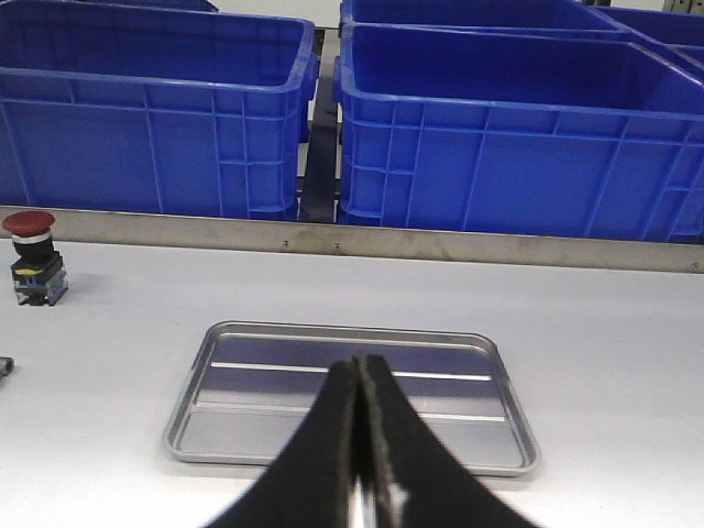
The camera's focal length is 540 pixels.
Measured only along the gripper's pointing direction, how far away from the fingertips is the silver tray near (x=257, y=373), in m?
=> Around 0.252 m
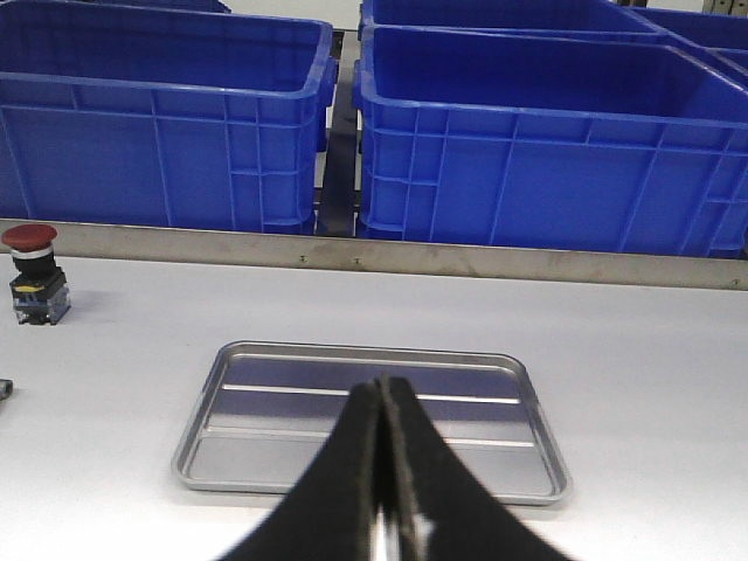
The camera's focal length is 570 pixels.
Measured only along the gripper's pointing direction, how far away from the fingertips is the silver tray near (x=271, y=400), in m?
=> Around 0.248 m
